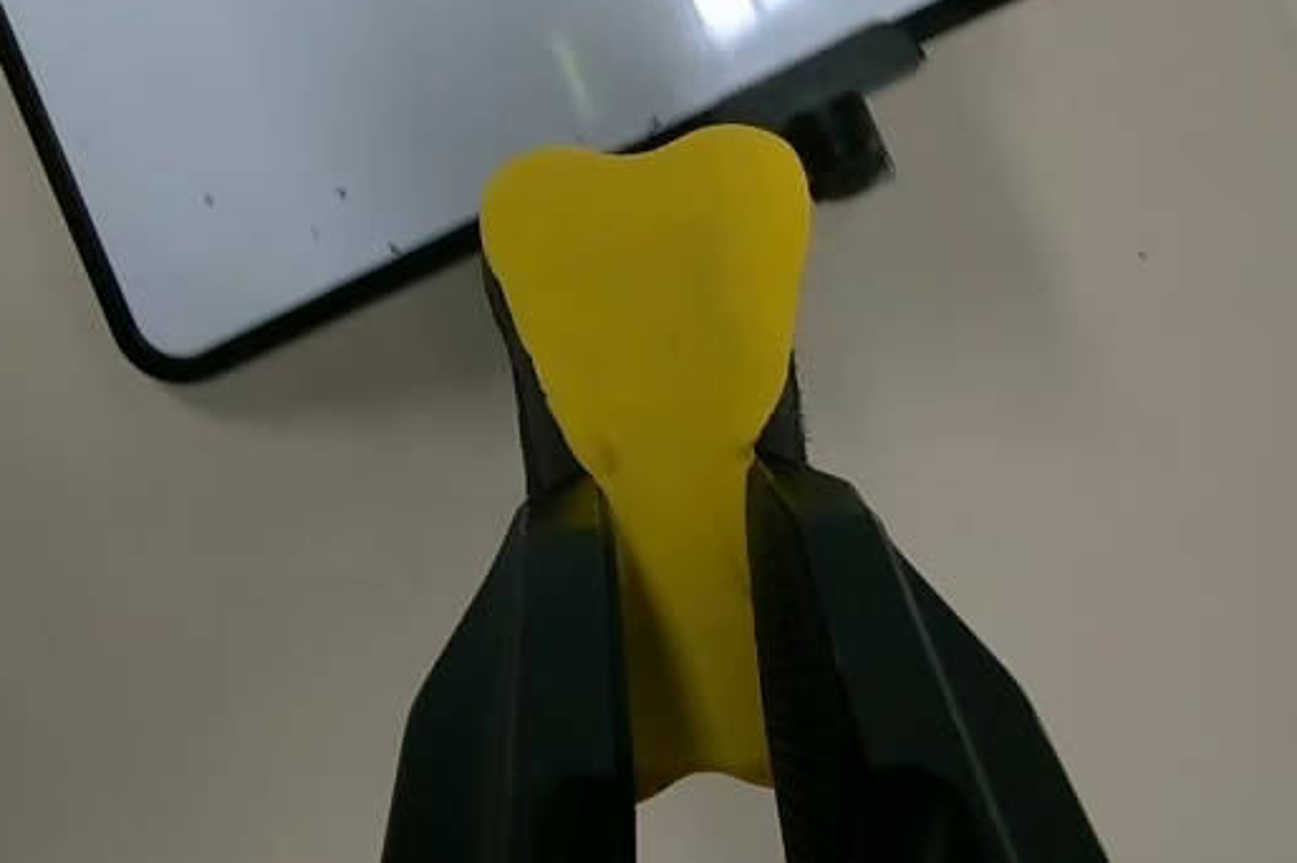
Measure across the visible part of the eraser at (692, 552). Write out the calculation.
Actual span ≈ 6.0 cm
Endpoints: (639, 155), (722, 770)
Span in pixels = √((722 - 639)² + (770 - 155)²) = 621 px
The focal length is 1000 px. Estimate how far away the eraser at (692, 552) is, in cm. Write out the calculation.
Distance = focal length · actual span / span in pixels = 1000 · 6.0 / 621 = 9.7 cm
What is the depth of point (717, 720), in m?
0.084
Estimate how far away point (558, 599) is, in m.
0.071
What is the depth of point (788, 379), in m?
0.104
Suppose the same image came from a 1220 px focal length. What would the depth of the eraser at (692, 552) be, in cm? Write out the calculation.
Distance = focal length · actual span / span in pixels = 1220 · 6.0 / 621 = 11.8 cm
